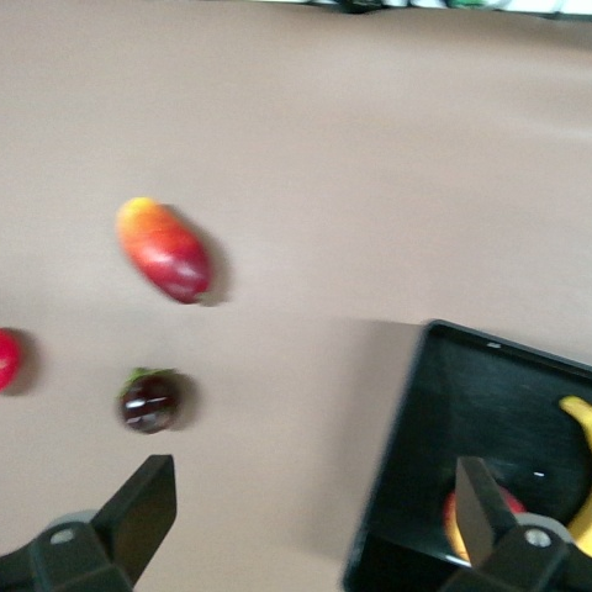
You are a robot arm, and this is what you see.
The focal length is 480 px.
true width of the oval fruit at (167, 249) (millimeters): 65
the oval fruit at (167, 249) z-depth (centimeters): 45.3
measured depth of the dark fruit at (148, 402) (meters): 0.460
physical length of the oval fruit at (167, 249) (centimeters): 12.0
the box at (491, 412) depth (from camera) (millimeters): 472
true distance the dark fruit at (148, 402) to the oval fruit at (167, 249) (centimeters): 14.9
